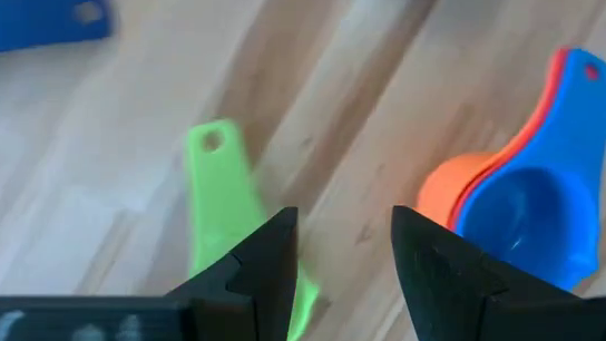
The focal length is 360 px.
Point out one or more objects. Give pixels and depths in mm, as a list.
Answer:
- green cup (220, 181): 193 mm
- orange cup (456, 181): 189 mm

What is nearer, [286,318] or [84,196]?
[286,318]

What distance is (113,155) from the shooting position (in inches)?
8.40

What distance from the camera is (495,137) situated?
0.23m

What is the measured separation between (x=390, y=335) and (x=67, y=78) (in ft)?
0.84

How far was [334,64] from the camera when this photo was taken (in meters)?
0.21

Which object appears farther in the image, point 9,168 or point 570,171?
point 9,168

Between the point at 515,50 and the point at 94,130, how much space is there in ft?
0.85

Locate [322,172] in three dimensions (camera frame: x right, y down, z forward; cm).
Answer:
(1.2, 0.1, 22.4)

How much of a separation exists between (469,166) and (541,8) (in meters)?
0.12

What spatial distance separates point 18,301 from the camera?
3.7cm

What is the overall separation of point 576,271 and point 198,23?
23.8 centimetres

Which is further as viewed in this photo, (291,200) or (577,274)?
(291,200)

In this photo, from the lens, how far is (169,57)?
0.679 feet

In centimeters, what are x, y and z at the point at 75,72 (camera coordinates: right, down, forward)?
(-12.8, -5.5, 20.5)

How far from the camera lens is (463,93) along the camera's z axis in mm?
222

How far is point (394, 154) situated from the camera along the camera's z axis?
225mm

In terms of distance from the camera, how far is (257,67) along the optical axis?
8.32 inches
